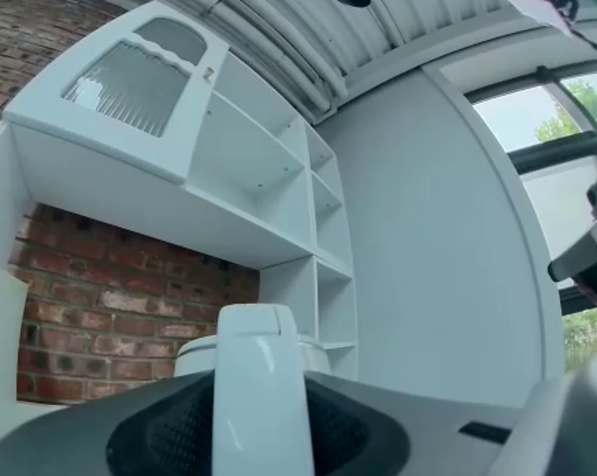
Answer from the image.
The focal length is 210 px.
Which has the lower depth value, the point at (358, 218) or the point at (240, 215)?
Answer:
the point at (240, 215)
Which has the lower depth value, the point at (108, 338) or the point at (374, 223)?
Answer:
the point at (108, 338)
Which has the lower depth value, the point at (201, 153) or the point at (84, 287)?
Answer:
the point at (84, 287)
